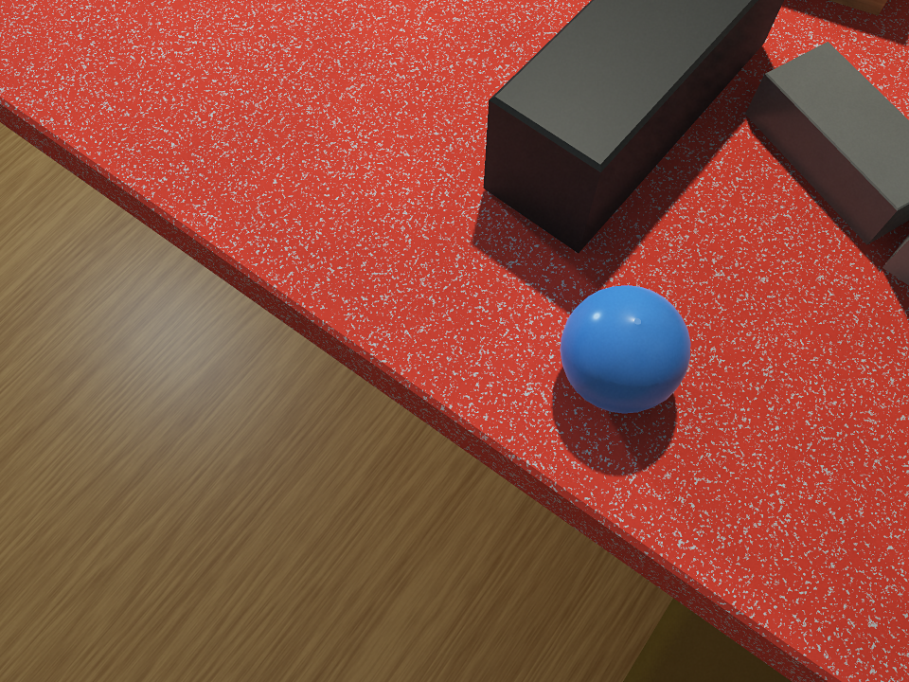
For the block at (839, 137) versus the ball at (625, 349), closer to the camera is the ball.
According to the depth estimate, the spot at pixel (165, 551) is 118.1 centimeters from the camera.
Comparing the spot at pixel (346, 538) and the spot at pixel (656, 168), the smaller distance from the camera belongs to the spot at pixel (656, 168).
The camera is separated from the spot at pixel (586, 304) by 27.1 centimeters.
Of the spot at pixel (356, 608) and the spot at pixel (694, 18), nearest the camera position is the spot at pixel (694, 18).
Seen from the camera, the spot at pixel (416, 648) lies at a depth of 112.8 centimeters.
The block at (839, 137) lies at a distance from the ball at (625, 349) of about 13.2 centimeters.
